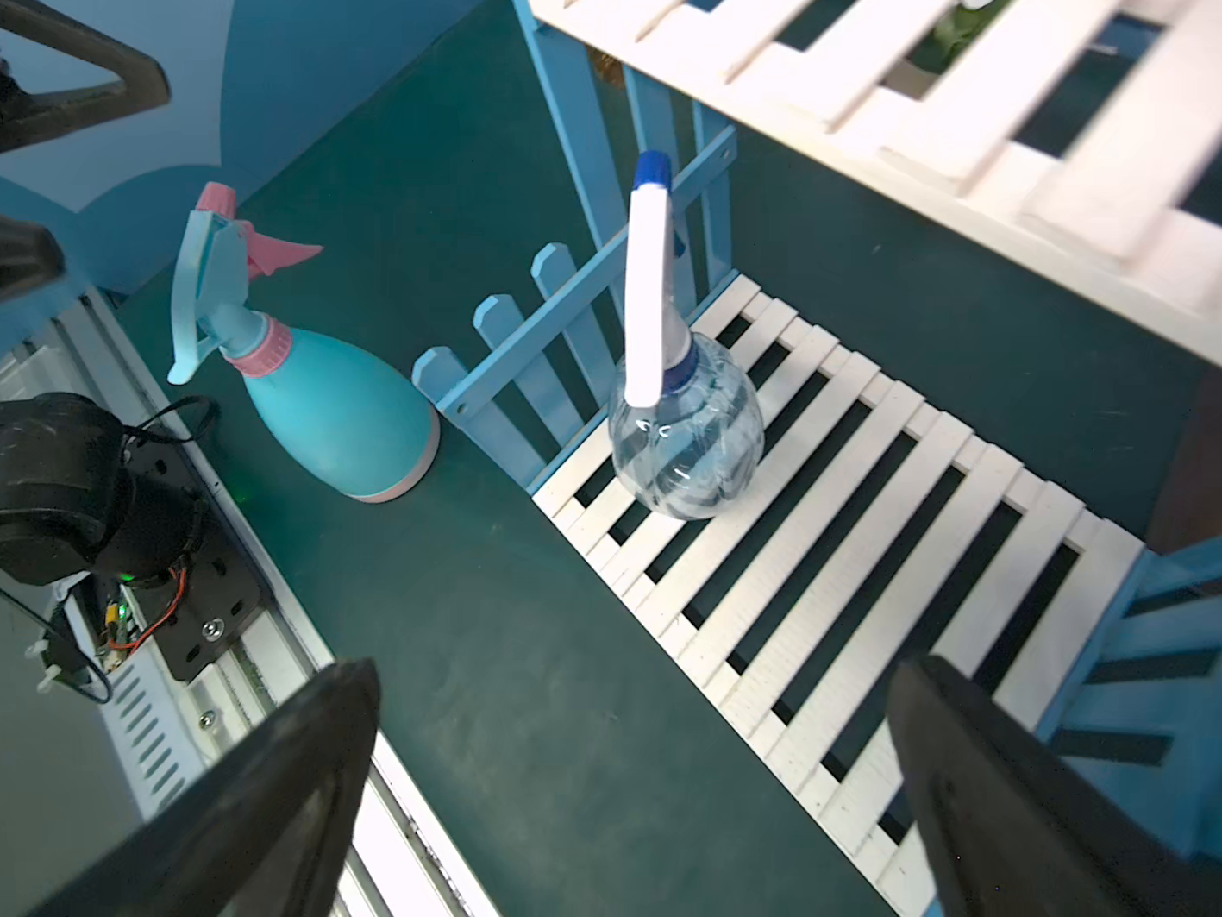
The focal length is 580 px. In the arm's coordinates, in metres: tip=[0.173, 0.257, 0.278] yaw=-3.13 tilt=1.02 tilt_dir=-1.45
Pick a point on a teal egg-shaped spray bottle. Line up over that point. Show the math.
Teal egg-shaped spray bottle: pixel (343, 411)
Where the gripper would land: (709, 752)
Offset right in the image ≈ -0.204 m
Offset up in the image ≈ 0.164 m
Image right, in the arm's axes = (cos(yaw), sin(yaw)) = (cos(-3.13), sin(-3.13)) = (-1.000, -0.012)
Image up, in the arm's axes = (-sin(yaw), cos(yaw)) = (0.012, -1.000)
Move = offset right × image right + offset up × image up = -0.204 × (-1.000, -0.012) + 0.164 × (0.012, -1.000) = (0.206, -0.162) m
Target = tip + move = (0.173, 0.257) + (0.206, -0.162) = (0.379, 0.095) m
Distance to move = √(0.206² + (-0.162)²) = 0.262 m
Lined up before moving (within 0.02 m)? 0.262 ≥ 0.02, so no
